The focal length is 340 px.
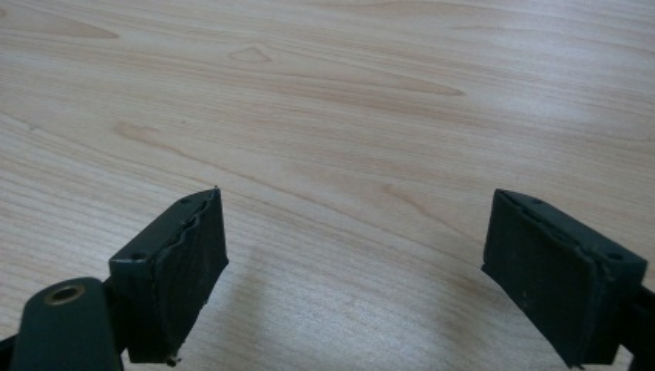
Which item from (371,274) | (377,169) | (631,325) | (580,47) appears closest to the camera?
(631,325)

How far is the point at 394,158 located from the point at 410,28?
8.3cm

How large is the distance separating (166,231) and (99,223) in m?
0.069

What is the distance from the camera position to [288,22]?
0.177m

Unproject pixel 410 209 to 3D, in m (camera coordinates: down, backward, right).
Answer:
(0.008, -0.122, 0.031)

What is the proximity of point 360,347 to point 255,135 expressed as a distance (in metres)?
0.089

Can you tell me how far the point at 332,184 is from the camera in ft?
0.417

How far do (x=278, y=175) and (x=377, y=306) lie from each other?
6.0cm

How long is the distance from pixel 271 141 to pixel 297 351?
7.9cm

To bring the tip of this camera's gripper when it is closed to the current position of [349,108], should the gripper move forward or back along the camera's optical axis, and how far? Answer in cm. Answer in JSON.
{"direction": "forward", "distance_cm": 3.4}

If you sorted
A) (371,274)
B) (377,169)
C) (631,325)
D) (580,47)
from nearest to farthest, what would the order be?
(631,325) < (371,274) < (377,169) < (580,47)

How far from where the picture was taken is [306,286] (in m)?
0.108

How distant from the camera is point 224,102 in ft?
0.488

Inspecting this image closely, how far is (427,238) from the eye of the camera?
0.116m

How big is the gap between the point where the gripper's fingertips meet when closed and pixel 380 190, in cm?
1.9

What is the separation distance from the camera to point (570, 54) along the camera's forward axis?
0.531ft

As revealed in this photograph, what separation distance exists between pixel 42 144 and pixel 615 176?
0.230 m

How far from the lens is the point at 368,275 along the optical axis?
0.361 ft

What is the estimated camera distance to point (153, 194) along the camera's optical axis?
0.126 meters

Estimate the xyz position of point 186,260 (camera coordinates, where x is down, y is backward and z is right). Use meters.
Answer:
(0.016, -0.073, -0.031)

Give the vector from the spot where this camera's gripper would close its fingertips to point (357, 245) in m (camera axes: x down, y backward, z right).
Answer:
(0.012, -0.003, 0.002)

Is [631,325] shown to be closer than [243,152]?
Yes

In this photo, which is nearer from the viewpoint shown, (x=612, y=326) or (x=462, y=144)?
(x=612, y=326)

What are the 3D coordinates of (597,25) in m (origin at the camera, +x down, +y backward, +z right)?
(-0.083, -0.173, 0.141)

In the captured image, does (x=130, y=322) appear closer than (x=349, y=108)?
Yes

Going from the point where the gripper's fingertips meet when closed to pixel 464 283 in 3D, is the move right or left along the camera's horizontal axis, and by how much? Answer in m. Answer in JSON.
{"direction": "right", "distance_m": 0.036}

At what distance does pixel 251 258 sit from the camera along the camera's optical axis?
113mm
